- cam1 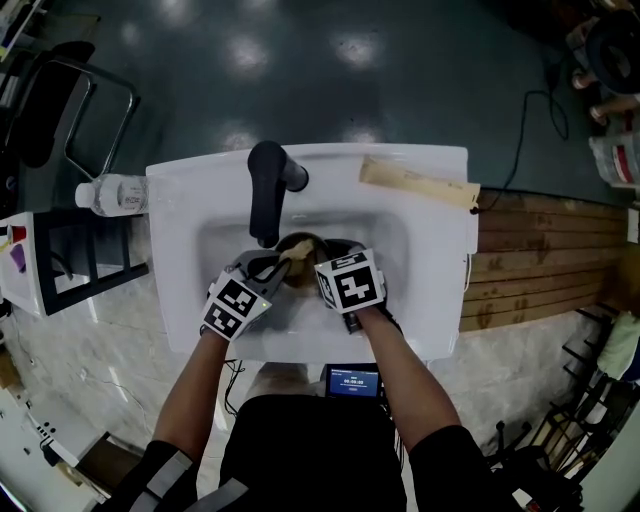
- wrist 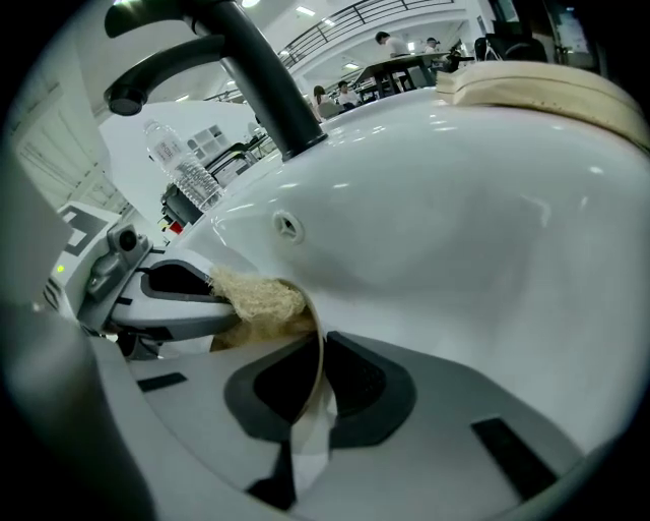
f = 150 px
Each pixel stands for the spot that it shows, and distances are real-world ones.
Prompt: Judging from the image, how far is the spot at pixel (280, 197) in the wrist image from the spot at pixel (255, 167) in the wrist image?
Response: 14.6 centimetres

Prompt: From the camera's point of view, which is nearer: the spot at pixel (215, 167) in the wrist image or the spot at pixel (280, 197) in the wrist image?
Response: The spot at pixel (280, 197) in the wrist image

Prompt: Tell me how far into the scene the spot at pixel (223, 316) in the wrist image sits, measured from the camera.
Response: 9.7 centimetres

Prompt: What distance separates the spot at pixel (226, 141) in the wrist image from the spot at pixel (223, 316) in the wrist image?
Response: 466.5 centimetres

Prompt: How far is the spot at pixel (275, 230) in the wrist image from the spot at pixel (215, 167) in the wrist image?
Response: 113.8 centimetres

